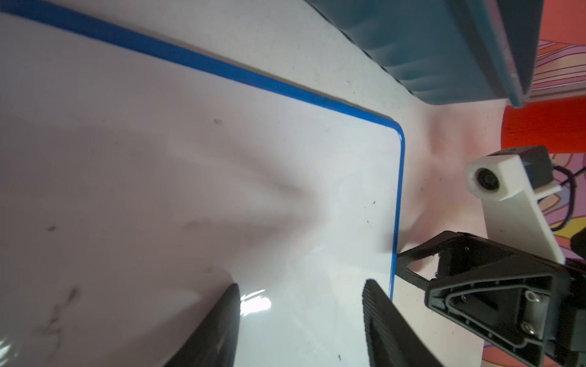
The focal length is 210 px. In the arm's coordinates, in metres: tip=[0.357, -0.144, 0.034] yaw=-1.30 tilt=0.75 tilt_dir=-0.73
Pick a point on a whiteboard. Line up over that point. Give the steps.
Whiteboard: at (182, 180)
Going straight down, the gripper lands at: (268, 276)
Offset right in the image ≈ -0.040 m
Offset up in the image ≈ 0.051 m
Image right, in the arm's axes = (cos(yaw), sin(yaw)) = (cos(-1.30), sin(-1.30)) = (0.267, -0.964)
Image up, in the arm's axes = (-sin(yaw), cos(yaw)) = (0.964, 0.267)
Move = offset right · image right + offset up · image up = -0.040 · (0.267, -0.964) + 0.051 · (0.964, 0.267) = (0.038, 0.052) m
Target = tip + move = (0.357, -0.144) + (0.038, 0.052) = (0.395, -0.092) m
Length of the move = √(0.038² + 0.052²) = 0.064 m
Already lined up (within 0.02 m)? 0.064 ≥ 0.02, so no
